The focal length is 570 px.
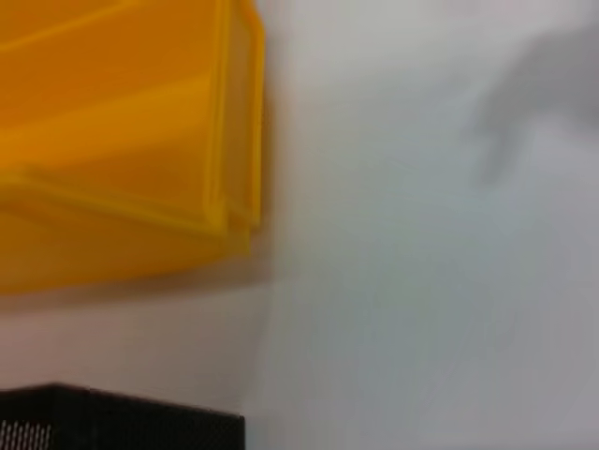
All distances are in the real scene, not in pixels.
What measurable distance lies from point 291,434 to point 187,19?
19.7cm

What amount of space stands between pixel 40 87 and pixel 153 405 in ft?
0.739

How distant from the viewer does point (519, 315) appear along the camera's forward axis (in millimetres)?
217

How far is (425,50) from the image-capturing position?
0.275 meters

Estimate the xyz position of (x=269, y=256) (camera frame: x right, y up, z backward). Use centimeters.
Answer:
(-1.1, -1.3, -26.7)

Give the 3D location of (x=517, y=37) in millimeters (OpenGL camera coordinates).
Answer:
(101, 86, -259)

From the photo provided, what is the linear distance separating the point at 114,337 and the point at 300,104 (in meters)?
0.149

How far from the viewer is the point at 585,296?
0.210 m

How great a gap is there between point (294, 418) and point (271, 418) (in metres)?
0.010

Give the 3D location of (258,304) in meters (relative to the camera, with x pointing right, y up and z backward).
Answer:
(-0.016, -0.035, -0.260)

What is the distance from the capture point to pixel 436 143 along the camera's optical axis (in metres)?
0.255

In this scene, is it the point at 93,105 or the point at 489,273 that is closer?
the point at 489,273

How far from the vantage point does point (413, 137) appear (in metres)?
0.261

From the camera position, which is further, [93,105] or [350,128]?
[93,105]

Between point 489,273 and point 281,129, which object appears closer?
point 489,273

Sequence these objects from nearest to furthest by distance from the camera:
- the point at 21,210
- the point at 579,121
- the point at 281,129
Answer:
the point at 21,210 < the point at 579,121 < the point at 281,129

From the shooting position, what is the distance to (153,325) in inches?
10.93

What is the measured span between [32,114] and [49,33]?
0.080 m

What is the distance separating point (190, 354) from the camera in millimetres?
264

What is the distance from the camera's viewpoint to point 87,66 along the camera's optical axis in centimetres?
31.0

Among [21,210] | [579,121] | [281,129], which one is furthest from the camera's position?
[281,129]

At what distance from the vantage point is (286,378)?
0.242m

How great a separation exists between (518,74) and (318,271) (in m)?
0.123
